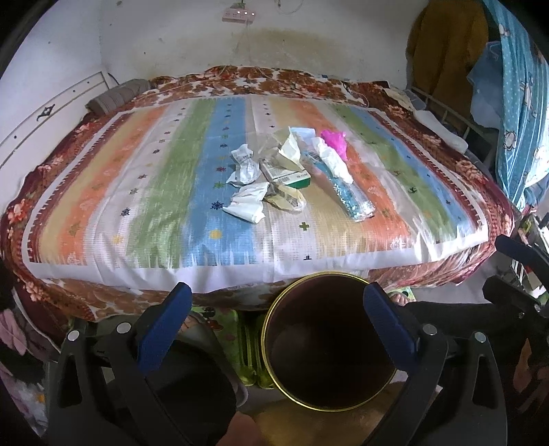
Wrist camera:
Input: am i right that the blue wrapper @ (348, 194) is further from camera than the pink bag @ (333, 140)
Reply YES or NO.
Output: NO
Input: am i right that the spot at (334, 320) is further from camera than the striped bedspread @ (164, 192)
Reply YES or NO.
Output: YES
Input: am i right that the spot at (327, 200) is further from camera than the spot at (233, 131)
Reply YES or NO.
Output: NO
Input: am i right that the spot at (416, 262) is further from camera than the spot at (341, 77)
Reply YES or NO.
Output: NO
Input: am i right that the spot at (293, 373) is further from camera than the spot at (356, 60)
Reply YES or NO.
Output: NO
